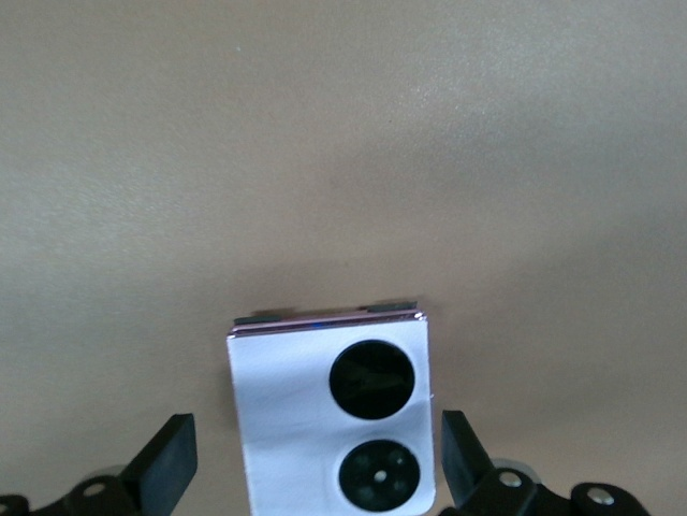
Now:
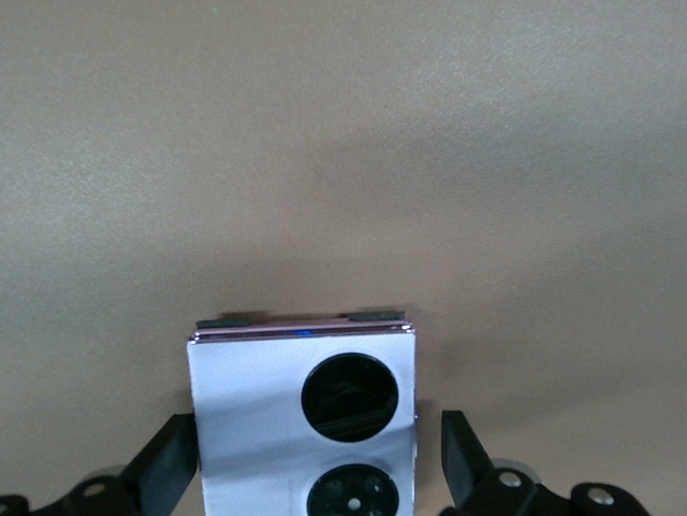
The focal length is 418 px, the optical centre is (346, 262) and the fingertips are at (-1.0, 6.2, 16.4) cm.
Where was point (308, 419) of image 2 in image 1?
[336, 400]
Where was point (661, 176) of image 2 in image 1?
[643, 169]
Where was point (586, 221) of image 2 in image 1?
[576, 213]
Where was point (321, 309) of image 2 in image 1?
[342, 303]
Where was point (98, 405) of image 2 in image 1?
[150, 398]
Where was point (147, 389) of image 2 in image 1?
[192, 382]
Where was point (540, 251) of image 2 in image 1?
[536, 241]
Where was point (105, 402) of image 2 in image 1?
[156, 395]
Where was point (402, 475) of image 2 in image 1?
[421, 449]
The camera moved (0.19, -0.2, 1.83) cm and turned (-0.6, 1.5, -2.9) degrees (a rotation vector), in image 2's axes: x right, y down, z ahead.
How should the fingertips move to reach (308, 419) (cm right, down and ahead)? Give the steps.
Match in image 1: (336, 400)
Lens distortion: small
With the camera's turn undone = (336, 400) rotated by (0.6, -1.5, 2.9) degrees = (318, 394)
Disparity in y = 394 - 419 = -25 px
Pixels from centre = 394 - 262 = 132 px
Depth = (focal length × move down - pixels from centre × move ahead) / disparity = (418 × (-0.2) - 132 × 1.83) / (-25) = (-83.6 - 241.56) / (-25) = -325.16 / (-25) = 13.0 cm
Right of the camera = (x - centre x) × depth / focal length = (308 - 346) × 13.0 / 418 = -1.2 cm
Down from the camera = (y - centre y) × depth / focal length = (419 - 262) × 13.0 / 418 = 4.9 cm
From the fingertips = (right, down, depth) - fingertips = (-1.2, 4.9, 13.0) - (-1.0, 6.2, 16.4) = (-0.2, -1.3, -3.4) cm
Between the fingers? maybe
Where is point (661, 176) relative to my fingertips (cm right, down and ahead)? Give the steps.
Match in image 1: (643, 169)
Lens distortion: small
With the camera's turn undone = (643, 169) rotated by (0.6, -1.5, 2.9) degrees = (632, 181)
Disparity in x = 632 - 661 = -29 px
Pixels from centre = 632 - 346 = 286 px
Depth = (focal length × move right - pixels from centre × move ahead) / disparity = (418 × 0.19 - 286 × 1.83) / (-29) = (79.42 - 523.38) / (-29) = -443.96 / (-29) = 15.3 cm
Right of the camera ≈ 11.7 cm
Down from the camera ≈ -3.2 cm
From the fingertips = (right, down, depth) - fingertips = (11.7, -3.2, 15.3) - (-1.0, 6.2, 16.4) = (12.7, -9.4, -1.1) cm
Between the fingers? no
